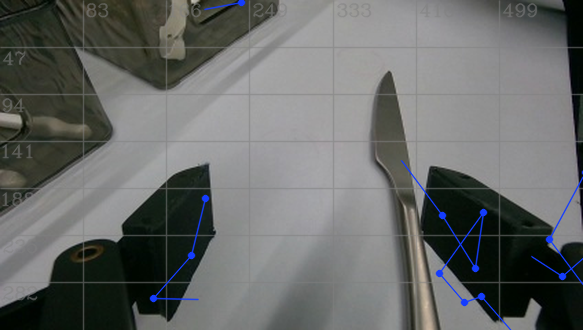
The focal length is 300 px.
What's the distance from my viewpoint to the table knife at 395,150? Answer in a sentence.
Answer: Relative to the camera, the table knife at 395,150 sits at a depth of 18.7 centimeters.
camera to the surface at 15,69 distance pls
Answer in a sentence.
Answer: The range from the camera to the surface at 15,69 is 11.9 centimeters.
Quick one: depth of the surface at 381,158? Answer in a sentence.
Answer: The surface at 381,158 sits 18.2 centimeters from the camera.
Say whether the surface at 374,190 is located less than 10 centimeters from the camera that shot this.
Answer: No.
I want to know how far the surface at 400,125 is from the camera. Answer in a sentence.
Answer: In camera coordinates, the surface at 400,125 has a depth of 20.1 centimeters.
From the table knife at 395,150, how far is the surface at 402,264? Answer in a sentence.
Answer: The distance separating the table knife at 395,150 and the surface at 402,264 is roughly 7.2 centimeters.
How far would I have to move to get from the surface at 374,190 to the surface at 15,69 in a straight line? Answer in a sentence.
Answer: Measured point to point, the surface at 374,190 and the surface at 15,69 are 17.5 centimeters apart.
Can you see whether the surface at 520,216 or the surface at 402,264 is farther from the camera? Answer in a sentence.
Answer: Of the surface at 520,216 and the surface at 402,264, the one with the larger depth is the surface at 402,264.
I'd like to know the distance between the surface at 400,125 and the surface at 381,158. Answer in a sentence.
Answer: The estimated distance from the surface at 381,158 to the surface at 400,125 is 3.5 centimeters.
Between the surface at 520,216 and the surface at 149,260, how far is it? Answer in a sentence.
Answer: The estimated distance from the surface at 520,216 to the surface at 149,260 is 8.5 centimeters.
